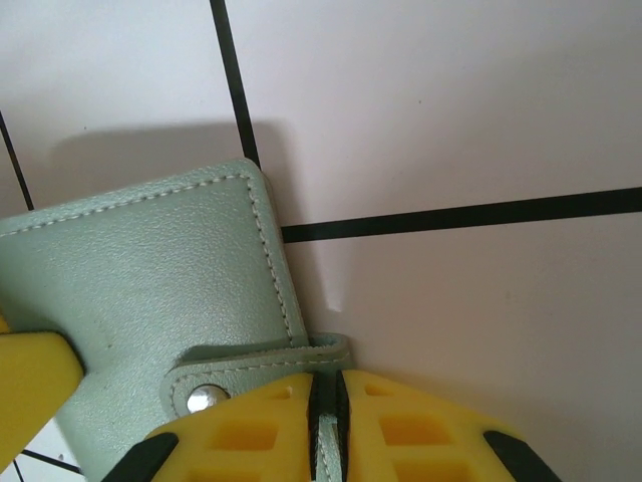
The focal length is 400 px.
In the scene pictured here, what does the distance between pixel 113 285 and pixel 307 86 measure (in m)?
0.07

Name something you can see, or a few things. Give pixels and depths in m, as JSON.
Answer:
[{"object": "card holder", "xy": [150, 271], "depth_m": 0.099}]

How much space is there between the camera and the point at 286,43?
8.0cm

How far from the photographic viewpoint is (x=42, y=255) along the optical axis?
10.4 cm

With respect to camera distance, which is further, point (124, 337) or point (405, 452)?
point (124, 337)

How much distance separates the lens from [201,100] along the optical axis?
93 mm

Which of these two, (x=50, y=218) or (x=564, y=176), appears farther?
(x=50, y=218)

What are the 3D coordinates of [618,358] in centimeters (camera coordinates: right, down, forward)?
(5.2, 2.0, 6.9)

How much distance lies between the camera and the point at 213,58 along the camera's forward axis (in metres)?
0.09

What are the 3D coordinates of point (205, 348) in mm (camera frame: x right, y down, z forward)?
(-30, 27, 101)

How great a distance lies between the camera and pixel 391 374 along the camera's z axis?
91mm

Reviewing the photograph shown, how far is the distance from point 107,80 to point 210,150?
0.125 ft

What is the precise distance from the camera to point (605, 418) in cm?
7.2

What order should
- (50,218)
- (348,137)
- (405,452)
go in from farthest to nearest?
1. (50,218)
2. (348,137)
3. (405,452)

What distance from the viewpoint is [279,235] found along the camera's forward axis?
90 millimetres

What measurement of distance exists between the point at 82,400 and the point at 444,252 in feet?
0.39

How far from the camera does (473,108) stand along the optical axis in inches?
2.68

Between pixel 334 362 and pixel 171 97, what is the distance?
75 millimetres
